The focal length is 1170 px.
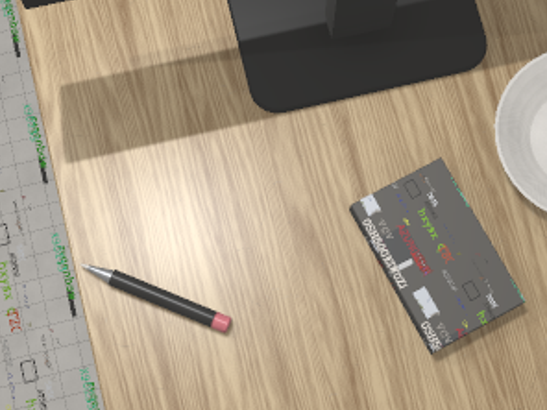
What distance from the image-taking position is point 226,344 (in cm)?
99.8

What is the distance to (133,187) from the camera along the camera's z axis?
103.1 centimetres

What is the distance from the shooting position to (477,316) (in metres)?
0.980

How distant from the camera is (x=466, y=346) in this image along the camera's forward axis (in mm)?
997

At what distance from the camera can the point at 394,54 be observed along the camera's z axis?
1.049m

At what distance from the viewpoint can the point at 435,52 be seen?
104.9 cm

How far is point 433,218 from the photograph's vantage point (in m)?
1.000

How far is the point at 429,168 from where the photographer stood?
1010 mm
